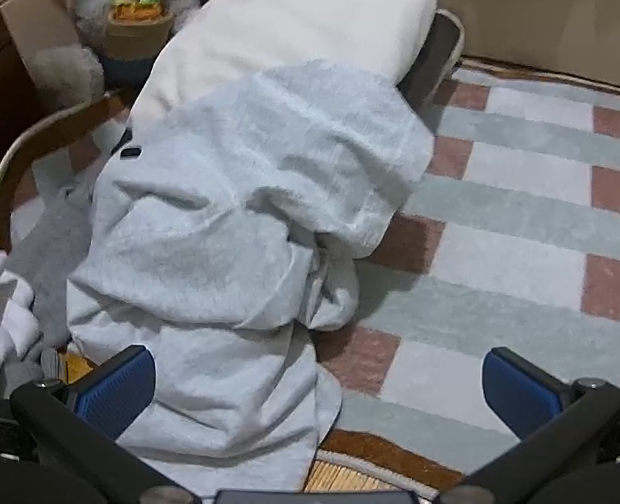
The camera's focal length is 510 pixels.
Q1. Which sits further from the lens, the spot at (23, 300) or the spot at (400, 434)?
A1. That's the spot at (23, 300).

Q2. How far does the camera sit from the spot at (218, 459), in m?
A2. 0.338 m, roughly.

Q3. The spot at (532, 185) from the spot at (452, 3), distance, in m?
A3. ~0.298 m

